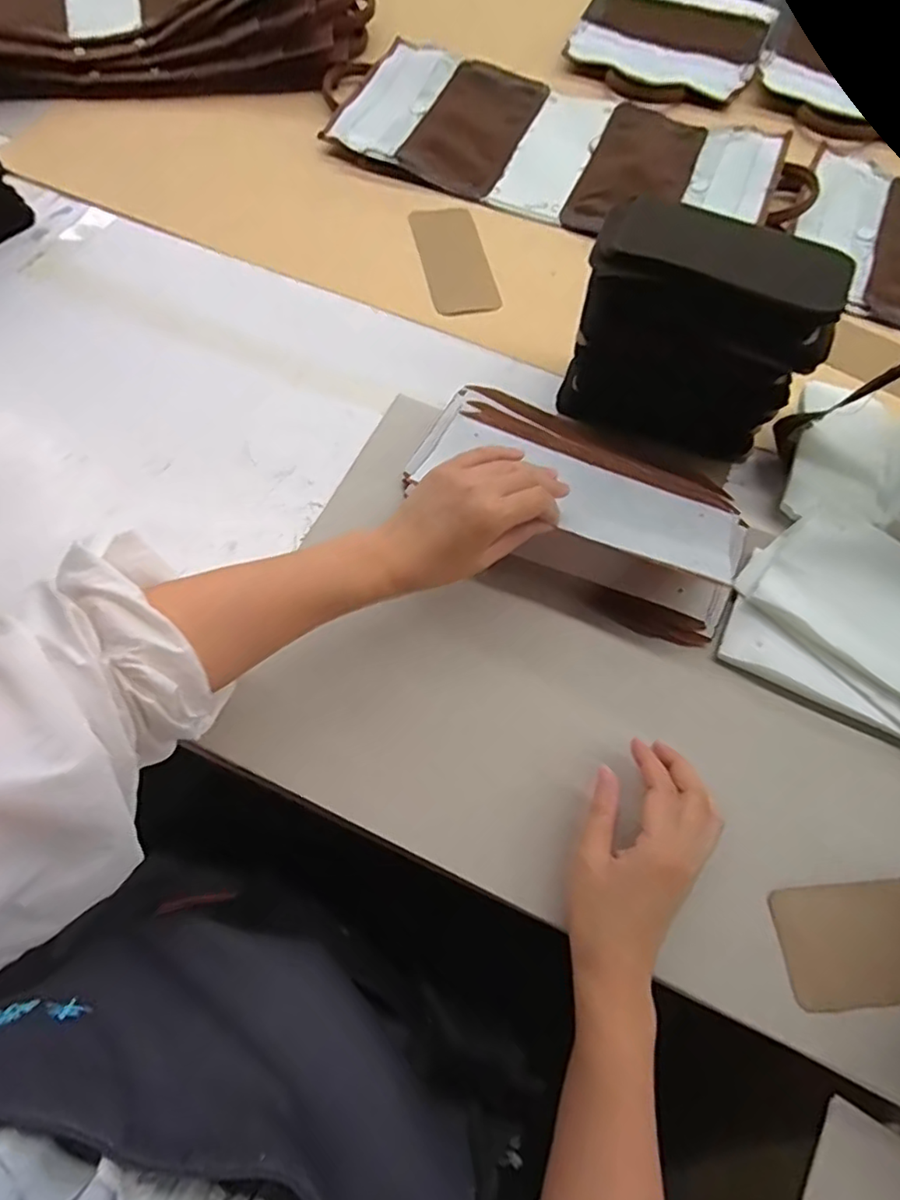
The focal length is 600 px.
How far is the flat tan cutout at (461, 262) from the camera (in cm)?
66.4
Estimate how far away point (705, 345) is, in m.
0.456
